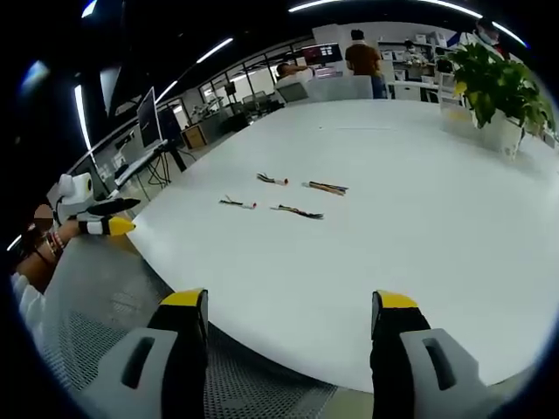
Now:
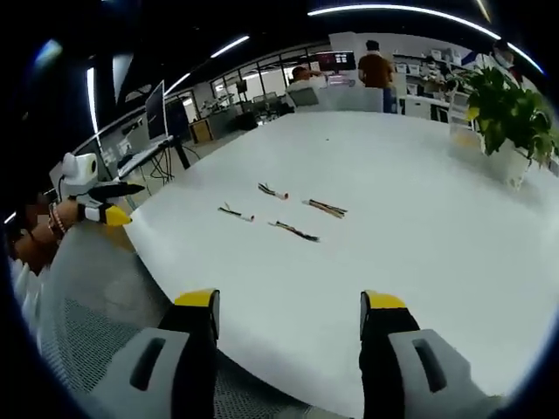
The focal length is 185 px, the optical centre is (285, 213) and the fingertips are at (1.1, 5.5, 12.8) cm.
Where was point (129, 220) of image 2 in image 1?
[133, 226]
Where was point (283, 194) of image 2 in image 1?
[282, 180]
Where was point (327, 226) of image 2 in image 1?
[329, 204]
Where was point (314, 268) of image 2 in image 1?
[320, 244]
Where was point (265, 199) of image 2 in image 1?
[266, 187]
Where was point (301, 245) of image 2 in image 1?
[305, 224]
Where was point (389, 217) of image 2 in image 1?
[389, 191]
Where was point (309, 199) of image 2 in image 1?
[309, 181]
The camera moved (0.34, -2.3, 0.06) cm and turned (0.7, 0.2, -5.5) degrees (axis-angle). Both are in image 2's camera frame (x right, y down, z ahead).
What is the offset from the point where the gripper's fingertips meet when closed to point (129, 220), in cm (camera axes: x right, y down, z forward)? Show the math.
Same point in image 1: (133, 226)
Lens distortion: too large to triangulate
Depth by eye ≈ 21.1 cm
Right of the camera ≈ -24.1 cm
Down from the camera ≈ 1.1 cm
From the fingertips = (right, down, depth) - fingertips = (-24.1, 1.1, 21.1) - (1.1, 5.5, 12.8) = (-25.2, -4.4, 8.3) cm
If I closed now, would that point be between the fingertips? no
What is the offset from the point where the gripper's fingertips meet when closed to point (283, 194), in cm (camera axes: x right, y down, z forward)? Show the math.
Same point in image 1: (282, 180)
Lens distortion: small
Without the rotation = (282, 180) rotated by (-0.7, -0.2, 5.5) degrees = (284, 182)
Parallax in y = 182 - 194 = -12 px
Pixels from centre = 182 - 213 = -31 px
Depth = (focal length × move down - pixels from centre × move ahead) / parallax = (185 × (-2.3) - (-31) × 0.06) / (-12) = (-425.5 - (-1.86)) / (-12) = -423.64 / (-12) = 35.3 cm
Right of the camera = (x - centre x) × depth / focal length = (283 - 285) × 35.3 / 185 = -0.4 cm
Down from the camera = (y - centre y) × depth / focal length = (194 - 213) × 35.3 / 185 = -3.6 cm
From the fingertips = (right, down, depth) - fingertips = (-0.4, -3.6, 35.3) - (1.1, 5.5, 12.8) = (-1.5, -9.1, 22.5) cm
If I closed now, would that point be between the fingertips? no
